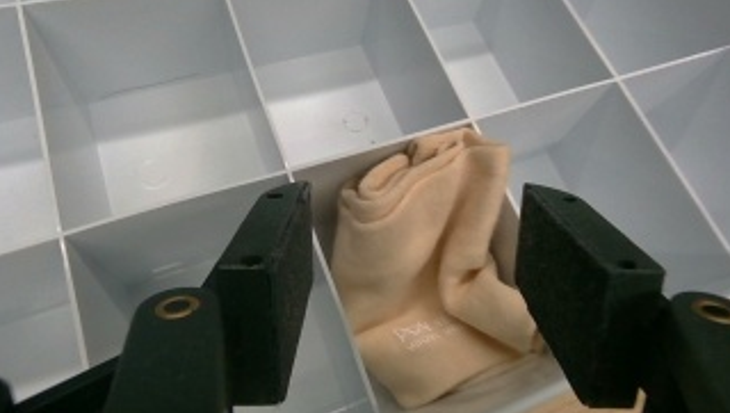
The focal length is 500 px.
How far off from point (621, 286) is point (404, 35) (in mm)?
139

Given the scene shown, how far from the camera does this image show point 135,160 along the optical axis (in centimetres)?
19.4

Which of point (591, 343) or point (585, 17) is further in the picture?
point (585, 17)

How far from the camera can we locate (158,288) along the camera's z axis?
17.8cm

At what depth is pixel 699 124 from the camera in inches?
8.33

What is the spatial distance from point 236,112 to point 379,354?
0.116 metres

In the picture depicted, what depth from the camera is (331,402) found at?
17.3 cm

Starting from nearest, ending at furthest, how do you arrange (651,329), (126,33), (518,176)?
(651,329) < (126,33) < (518,176)

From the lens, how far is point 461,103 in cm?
16.1

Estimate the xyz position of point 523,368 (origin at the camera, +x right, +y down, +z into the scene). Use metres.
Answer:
(0.046, 0.047, 0.143)

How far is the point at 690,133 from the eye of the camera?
217 mm

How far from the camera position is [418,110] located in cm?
19.4

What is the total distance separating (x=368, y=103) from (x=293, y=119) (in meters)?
0.034

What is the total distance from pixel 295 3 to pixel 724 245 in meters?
0.172

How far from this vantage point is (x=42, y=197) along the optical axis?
7.30 inches

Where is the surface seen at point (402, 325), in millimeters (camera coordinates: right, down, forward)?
(12, 38, 160)

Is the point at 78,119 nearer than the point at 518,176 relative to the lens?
Yes
